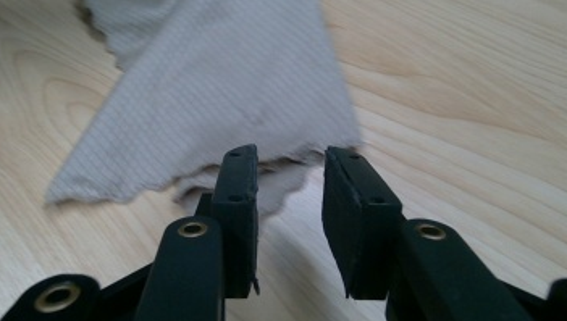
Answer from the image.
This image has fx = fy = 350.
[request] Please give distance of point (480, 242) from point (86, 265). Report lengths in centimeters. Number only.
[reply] 14.0
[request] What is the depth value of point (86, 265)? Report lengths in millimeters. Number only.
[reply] 117
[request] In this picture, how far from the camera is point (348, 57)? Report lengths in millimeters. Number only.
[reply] 179
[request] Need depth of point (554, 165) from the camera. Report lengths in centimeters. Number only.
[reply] 15.0
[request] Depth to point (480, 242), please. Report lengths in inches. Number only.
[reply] 5.1
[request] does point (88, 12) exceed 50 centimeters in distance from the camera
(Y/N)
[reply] N
